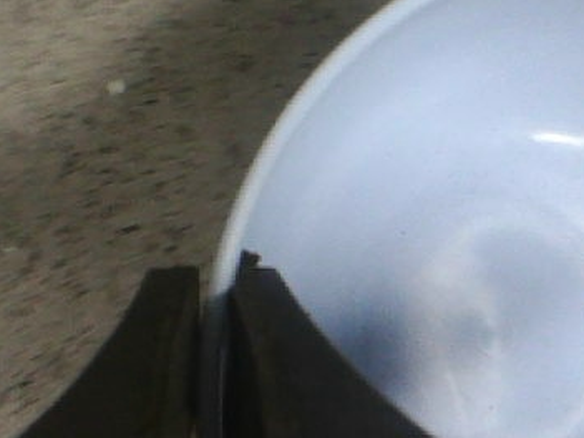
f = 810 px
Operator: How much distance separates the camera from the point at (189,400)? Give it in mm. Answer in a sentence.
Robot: Measured from the camera, the point at (189,400) is 106 mm away.
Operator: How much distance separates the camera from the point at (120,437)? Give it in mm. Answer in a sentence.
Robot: Measured from the camera, the point at (120,437) is 76 mm away.
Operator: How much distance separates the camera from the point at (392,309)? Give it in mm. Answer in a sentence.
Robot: Measured from the camera, the point at (392,309) is 168 mm away.
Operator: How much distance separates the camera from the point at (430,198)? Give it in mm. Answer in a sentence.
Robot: Measured from the camera, the point at (430,198) is 166 mm away.
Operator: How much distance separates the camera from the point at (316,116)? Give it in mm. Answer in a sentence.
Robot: Measured from the camera, the point at (316,116) is 138 mm away.
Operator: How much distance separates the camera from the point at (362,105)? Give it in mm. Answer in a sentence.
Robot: Measured from the camera, the point at (362,105) is 146 mm away.
